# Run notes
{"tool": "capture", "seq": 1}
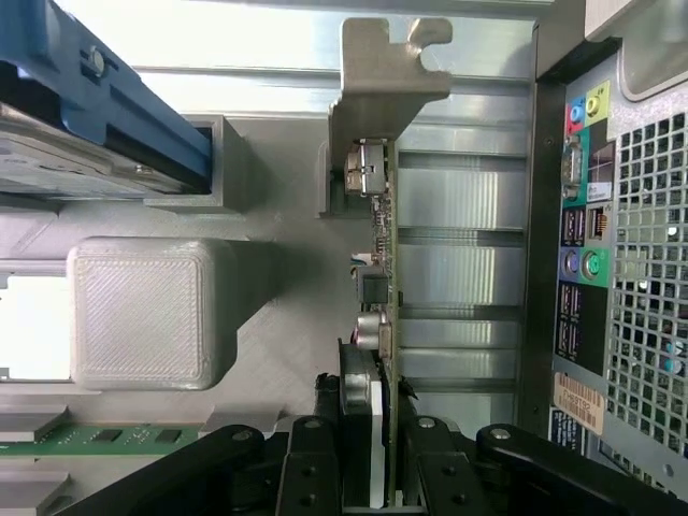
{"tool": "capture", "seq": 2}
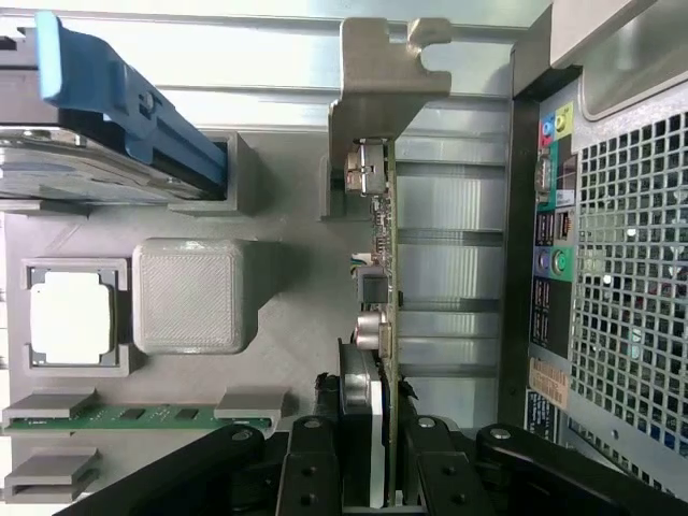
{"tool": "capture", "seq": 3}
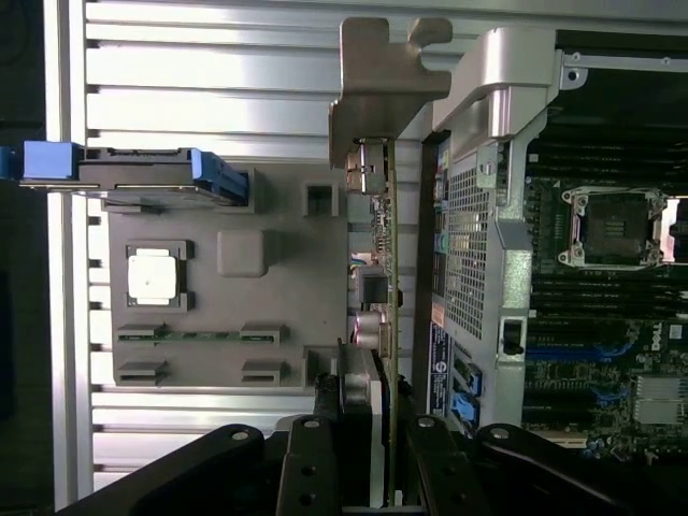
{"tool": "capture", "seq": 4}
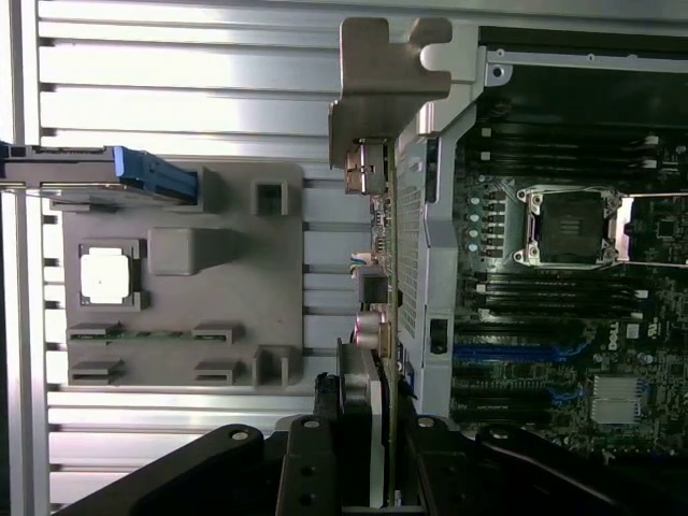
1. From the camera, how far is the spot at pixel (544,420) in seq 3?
39.4 cm
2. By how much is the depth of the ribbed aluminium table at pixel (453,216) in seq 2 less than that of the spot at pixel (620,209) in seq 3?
13.1 cm
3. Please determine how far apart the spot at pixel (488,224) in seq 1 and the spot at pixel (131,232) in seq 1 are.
18.4 cm
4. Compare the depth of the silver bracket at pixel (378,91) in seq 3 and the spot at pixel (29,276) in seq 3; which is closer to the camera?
The silver bracket at pixel (378,91) in seq 3
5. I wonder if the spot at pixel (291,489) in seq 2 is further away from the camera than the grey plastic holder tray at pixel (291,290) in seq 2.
No
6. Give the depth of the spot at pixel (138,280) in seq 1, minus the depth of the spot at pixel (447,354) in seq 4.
-16.0 cm
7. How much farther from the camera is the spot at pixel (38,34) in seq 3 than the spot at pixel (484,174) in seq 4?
87.5 cm
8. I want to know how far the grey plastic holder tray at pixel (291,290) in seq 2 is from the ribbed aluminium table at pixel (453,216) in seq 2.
10.4 cm
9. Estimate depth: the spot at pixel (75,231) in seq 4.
38.3 cm
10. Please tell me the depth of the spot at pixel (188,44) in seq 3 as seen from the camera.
38.3 cm
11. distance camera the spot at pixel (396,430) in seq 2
11.7 cm
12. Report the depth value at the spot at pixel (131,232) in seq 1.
21.2 cm
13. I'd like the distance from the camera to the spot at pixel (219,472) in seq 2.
9.0 cm
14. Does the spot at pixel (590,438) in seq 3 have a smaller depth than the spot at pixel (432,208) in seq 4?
No
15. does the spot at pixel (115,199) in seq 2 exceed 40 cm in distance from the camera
No
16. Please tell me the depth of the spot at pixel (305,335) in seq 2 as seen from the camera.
24.5 cm
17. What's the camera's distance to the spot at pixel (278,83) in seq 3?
38.6 cm
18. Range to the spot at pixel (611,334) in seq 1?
16.8 cm
